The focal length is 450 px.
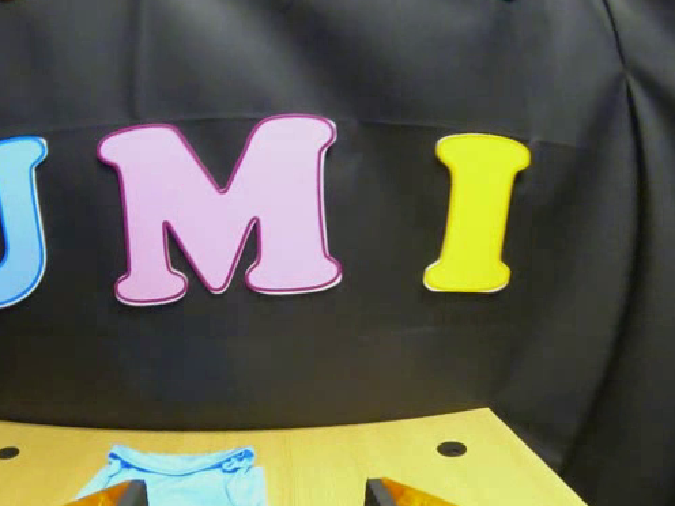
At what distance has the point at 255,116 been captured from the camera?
617mm

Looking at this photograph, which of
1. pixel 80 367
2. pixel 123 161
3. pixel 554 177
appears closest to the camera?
pixel 123 161

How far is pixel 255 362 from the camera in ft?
2.307

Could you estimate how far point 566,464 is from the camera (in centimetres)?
81.6

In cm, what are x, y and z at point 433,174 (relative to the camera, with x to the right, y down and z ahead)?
(15.8, -14.4, 68.9)

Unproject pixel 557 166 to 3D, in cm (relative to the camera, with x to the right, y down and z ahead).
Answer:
(41.5, -18.7, 72.8)

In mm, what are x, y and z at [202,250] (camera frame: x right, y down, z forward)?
(-202, -5, 633)

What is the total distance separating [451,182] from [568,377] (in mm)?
539

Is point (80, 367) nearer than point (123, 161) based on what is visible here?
No

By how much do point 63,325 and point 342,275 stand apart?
0.475 m

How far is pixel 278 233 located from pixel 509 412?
0.634 meters

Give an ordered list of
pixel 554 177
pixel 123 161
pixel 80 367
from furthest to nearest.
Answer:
1. pixel 554 177
2. pixel 80 367
3. pixel 123 161

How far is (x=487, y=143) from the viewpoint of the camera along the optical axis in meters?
0.694

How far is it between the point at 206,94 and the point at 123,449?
0.698 meters

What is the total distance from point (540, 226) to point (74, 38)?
0.865 meters

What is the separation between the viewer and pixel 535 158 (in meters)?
0.717

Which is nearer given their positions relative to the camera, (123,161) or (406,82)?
(123,161)

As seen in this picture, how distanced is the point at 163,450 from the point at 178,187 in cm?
52.0

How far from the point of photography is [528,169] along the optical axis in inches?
28.28

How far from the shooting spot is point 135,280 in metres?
0.617

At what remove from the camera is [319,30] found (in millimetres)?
615

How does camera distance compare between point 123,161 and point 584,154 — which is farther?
point 584,154

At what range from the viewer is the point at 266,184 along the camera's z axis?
63.7 cm
